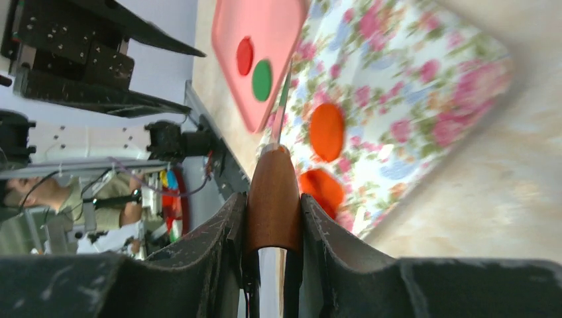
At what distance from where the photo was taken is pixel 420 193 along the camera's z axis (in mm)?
231

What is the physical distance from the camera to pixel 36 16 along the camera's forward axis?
0.20 meters

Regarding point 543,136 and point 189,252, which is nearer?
point 189,252

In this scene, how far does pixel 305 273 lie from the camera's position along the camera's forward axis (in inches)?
3.86

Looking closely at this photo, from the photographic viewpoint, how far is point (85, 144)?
0.53m

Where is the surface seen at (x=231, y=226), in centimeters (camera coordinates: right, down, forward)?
(-1.7, 2.2, 9.8)

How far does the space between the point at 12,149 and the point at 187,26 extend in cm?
53.0

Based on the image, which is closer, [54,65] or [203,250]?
[203,250]

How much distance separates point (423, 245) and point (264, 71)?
32.3 centimetres

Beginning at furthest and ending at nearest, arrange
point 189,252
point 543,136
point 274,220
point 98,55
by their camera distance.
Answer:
point 98,55 → point 543,136 → point 274,220 → point 189,252

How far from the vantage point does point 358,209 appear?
0.954 ft

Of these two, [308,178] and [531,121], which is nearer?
[531,121]

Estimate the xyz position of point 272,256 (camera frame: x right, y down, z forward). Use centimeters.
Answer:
(-0.3, 3.6, 10.8)

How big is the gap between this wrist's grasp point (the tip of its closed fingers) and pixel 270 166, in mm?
20

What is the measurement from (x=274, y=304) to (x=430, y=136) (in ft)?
0.59

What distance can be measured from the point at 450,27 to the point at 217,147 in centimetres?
52.3

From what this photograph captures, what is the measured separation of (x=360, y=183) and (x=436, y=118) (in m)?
0.10

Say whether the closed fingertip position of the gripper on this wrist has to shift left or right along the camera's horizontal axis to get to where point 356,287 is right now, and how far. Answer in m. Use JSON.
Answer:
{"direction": "right", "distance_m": 0.016}

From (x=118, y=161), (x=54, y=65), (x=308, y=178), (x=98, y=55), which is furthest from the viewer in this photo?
(x=118, y=161)

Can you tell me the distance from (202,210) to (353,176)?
615mm

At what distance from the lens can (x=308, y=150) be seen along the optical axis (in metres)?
0.36

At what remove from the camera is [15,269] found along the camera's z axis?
0.03 meters

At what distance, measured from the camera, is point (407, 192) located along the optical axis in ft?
0.79

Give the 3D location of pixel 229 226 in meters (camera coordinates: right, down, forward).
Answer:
(-0.018, 0.023, 0.098)

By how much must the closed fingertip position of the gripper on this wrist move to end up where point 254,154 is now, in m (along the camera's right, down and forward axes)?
(-0.044, -0.032, 0.356)

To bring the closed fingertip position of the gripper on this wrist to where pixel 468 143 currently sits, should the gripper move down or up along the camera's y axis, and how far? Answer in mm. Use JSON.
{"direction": "up", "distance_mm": 33}

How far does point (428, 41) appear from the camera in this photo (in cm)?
21.3
